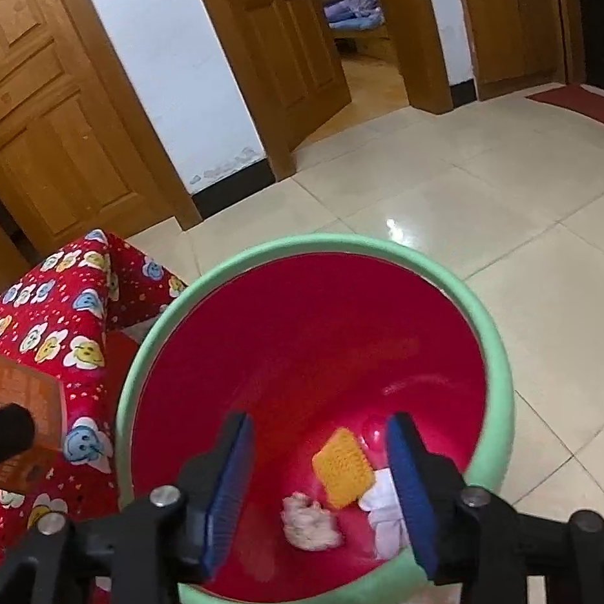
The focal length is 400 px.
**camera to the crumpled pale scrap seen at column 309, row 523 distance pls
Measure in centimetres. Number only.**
33

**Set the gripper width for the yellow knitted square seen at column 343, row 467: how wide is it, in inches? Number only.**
2

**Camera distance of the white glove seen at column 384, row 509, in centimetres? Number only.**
33

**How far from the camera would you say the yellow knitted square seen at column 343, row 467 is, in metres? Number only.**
0.37

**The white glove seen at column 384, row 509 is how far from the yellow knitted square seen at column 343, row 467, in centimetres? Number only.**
6

